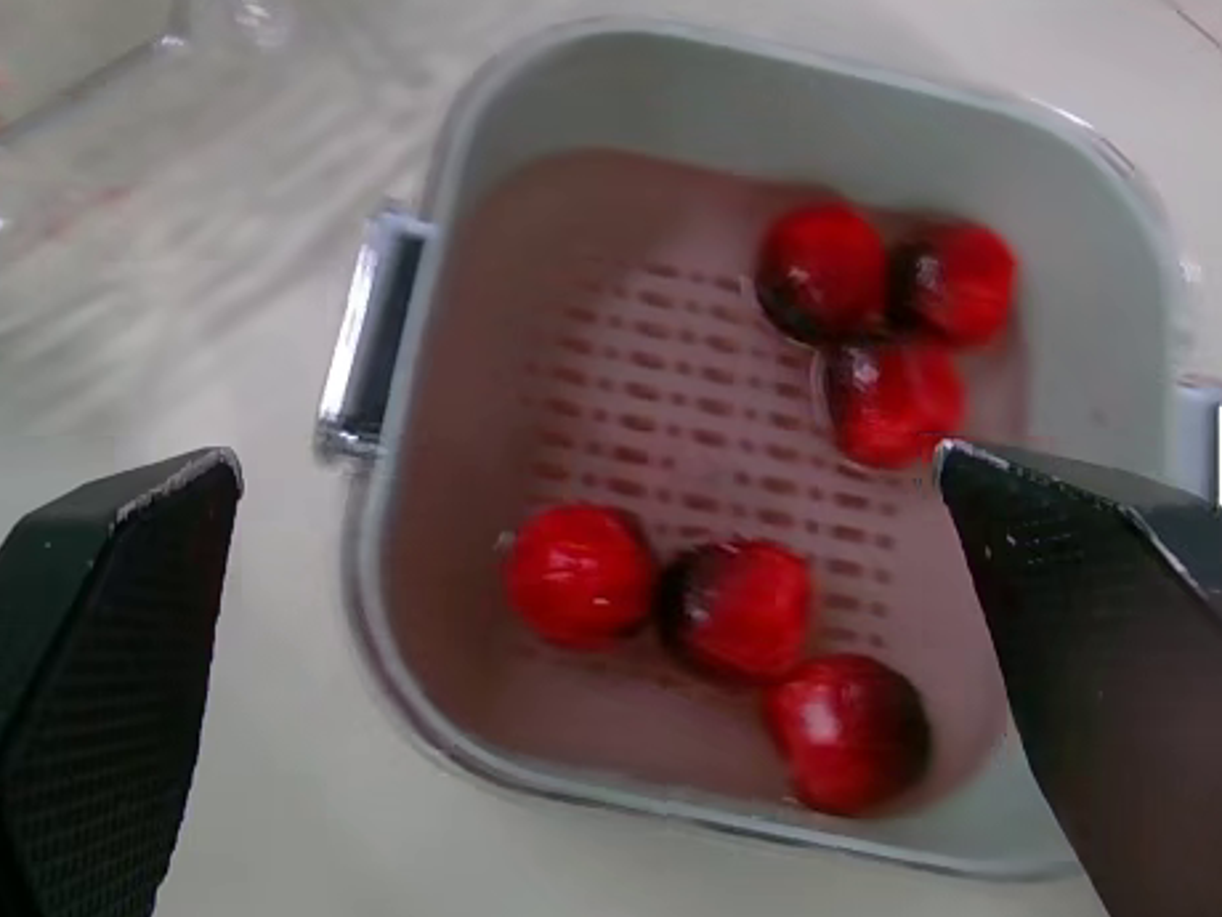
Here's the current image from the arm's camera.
1. Which of the red cherry near [848, 724] and the small metal handle near [381, 288] is at the greater distance from the camera?
red cherry
2. Let me know whether the red cherry near [848, 724] exceeds 70mm in width. True or false?
false
